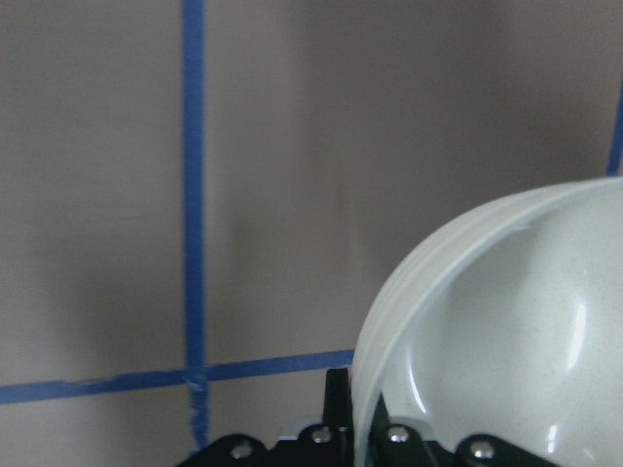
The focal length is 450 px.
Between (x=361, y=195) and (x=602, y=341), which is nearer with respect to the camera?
(x=602, y=341)

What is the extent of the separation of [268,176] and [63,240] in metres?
0.10

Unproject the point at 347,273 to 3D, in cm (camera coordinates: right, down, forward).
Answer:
(1.8, 2.1, 24.7)

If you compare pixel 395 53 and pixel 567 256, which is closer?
pixel 567 256

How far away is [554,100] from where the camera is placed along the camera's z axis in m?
0.25

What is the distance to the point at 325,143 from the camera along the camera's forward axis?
228 mm

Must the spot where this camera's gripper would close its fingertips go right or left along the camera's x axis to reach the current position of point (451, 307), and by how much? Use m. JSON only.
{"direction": "right", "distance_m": 0.050}

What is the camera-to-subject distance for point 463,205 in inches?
10.03

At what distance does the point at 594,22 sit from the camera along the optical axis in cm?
24.9

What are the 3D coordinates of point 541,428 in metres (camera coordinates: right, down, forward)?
(0.104, 0.089, 0.207)

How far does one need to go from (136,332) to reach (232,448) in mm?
140

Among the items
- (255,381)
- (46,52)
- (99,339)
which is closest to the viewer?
(46,52)

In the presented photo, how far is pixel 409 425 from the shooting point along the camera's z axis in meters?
0.12

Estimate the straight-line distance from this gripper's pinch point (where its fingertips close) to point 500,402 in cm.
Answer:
9.2

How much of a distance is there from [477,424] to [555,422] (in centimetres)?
3.4

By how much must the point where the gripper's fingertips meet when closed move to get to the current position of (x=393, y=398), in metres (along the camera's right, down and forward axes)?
(0.023, 0.016, 0.042)

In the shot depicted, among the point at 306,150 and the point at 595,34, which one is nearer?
the point at 306,150

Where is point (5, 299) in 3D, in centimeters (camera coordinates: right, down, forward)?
(-14.4, 3.0, 21.0)

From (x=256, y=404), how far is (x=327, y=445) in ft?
0.51

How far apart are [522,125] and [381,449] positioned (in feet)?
0.69

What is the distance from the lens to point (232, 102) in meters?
0.21

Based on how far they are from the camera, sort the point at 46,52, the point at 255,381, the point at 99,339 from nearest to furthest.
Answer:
the point at 46,52
the point at 99,339
the point at 255,381

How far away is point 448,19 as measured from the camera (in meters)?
0.23

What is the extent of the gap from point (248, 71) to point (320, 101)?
3.7cm

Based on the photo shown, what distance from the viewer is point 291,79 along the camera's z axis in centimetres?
21.7

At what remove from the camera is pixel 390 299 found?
0.505 ft

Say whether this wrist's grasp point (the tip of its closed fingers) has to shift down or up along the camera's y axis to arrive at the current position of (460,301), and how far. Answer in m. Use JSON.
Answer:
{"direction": "up", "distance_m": 0.028}
